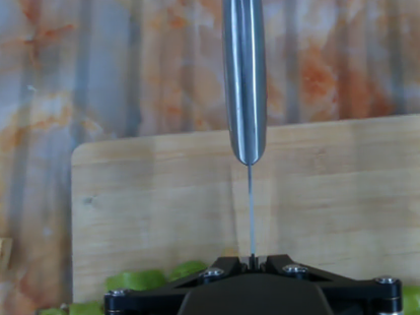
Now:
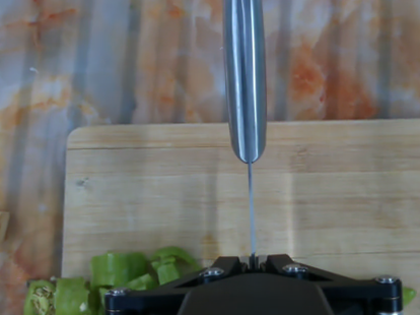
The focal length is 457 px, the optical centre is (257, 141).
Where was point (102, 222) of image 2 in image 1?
[114, 241]
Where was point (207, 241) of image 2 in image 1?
[228, 253]
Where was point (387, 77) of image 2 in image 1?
[399, 74]
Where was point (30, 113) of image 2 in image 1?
[30, 133]
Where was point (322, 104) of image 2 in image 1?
[335, 105]
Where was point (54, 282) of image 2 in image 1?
[66, 309]
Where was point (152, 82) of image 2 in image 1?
[158, 93]
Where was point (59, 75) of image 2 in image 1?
[59, 92]
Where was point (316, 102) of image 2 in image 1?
[328, 103]
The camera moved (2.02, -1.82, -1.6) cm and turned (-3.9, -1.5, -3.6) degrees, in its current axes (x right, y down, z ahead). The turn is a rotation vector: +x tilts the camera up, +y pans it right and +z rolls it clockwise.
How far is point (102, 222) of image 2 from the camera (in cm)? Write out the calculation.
Same point in image 1: (114, 241)
Lens distortion: small
Corrected for the turn = (114, 241) rotated by (3.9, 1.5, 3.6) degrees = (124, 200)
Parallax in x = 124 − 102 = 22 px
Pixels from centre = 124 − 257 = -133 px
Depth = (focal length × move right − pixels from centre × move ahead) ÷ parallax = (457 × 2.02 − (-133) × (-1.6)) ÷ 22 = (923.14 − 212.8) ÷ 22 = 710.34 ÷ 22 = 32.3 cm
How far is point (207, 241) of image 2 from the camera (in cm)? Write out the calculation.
Same point in image 1: (228, 253)
Lens distortion: small
Corrected for the turn = (228, 253) rotated by (3.9, 1.5, 3.6) degrees = (234, 219)
Parallax in x = 234 − 207 = 27 px
Pixels from centre = 234 − 257 = -23 px
Depth = (focal length × move right − pixels from centre × move ahead) ÷ parallax = (457 × 2.02 − (-23) × (-1.6)) ÷ 27 = (923.14 − 36.8) ÷ 27 = 886.34 ÷ 27 = 32.8 cm
